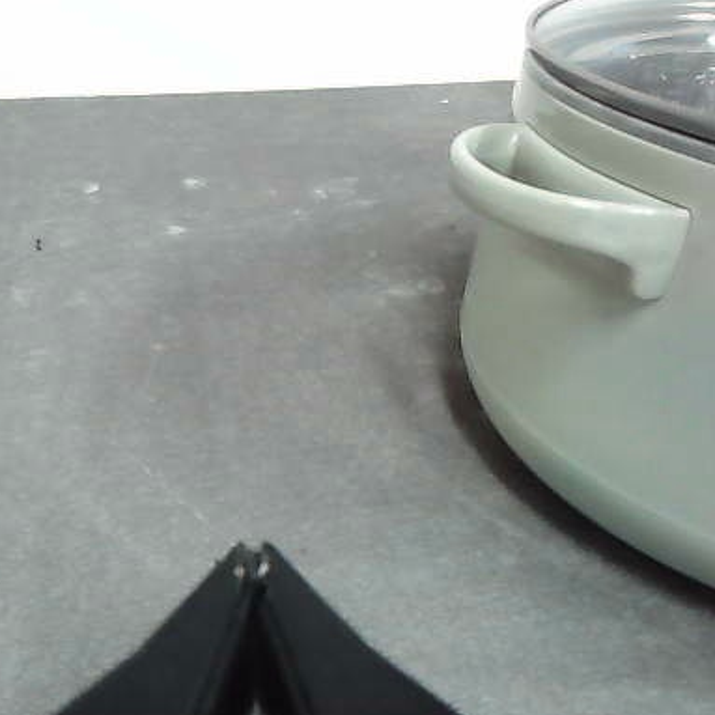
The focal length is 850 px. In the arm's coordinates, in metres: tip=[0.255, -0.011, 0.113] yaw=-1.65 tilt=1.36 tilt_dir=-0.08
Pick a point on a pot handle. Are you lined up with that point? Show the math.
Pot handle: at (594, 213)
Spot straight below the gripper: below the image
Gap right in the image ≈ 0.081 m
Gap up in the image ≈ 0.099 m
Image right, in the arm's axes = (cos(yaw), sin(yaw)) = (cos(-1.65), sin(-1.65)) = (-0.079, -0.997)
Image up, in the arm's axes = (-sin(yaw), cos(yaw)) = (0.997, -0.079)
Move = gap right × image right + gap up × image up = 0.081 × (-0.079, -0.997) + 0.099 × (0.997, -0.079) = (0.092, -0.089) m
Target = tip + move = (0.255, -0.011) + (0.092, -0.089) = (0.347, -0.100) m
Length of the move = √(0.092² + (-0.089)²) = 0.128 m
Lined up (within 0.02 m)? 0.128 ≥ 0.02, so no
